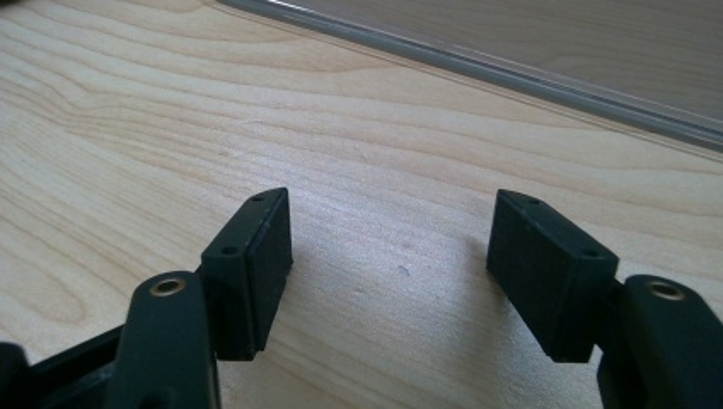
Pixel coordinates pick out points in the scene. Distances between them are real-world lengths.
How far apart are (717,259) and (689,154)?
4.0 cm

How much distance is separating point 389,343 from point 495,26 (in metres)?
0.142

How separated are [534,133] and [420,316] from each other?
8.0 centimetres

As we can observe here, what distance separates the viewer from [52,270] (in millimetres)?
107

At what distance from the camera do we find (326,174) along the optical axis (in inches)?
4.88

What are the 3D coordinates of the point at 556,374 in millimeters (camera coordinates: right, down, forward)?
(50, 43, 94)

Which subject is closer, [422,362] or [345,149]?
[422,362]

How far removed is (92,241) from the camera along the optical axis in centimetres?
11.2

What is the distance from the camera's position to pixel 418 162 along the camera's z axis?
0.416 feet

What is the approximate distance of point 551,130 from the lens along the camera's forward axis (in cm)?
13.5

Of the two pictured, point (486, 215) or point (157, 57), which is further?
point (157, 57)

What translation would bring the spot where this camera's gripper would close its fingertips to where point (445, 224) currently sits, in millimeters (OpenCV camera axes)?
(18, 0, 3)

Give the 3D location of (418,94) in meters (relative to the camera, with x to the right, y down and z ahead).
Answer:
(0.022, -0.042, 0.142)

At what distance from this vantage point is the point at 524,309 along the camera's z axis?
0.263ft

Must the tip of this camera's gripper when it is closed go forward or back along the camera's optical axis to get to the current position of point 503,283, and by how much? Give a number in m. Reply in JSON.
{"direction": "back", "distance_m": 0.017}

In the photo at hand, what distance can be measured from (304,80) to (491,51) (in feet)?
0.259

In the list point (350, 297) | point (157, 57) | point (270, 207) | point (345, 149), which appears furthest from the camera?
point (157, 57)

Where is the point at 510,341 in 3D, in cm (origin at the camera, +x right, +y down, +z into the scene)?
(4.0, 3.7, 9.8)

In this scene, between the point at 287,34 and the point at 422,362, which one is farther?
the point at 287,34

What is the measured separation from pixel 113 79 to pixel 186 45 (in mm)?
32

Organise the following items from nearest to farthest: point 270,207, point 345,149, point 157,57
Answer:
1. point 270,207
2. point 345,149
3. point 157,57

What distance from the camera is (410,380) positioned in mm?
93

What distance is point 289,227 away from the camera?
9.3cm

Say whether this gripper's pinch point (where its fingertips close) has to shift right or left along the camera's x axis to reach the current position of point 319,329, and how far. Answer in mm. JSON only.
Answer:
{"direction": "left", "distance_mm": 20}

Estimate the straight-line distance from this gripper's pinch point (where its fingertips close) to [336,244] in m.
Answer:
0.017

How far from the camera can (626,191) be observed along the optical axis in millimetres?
122

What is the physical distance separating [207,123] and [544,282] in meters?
0.119
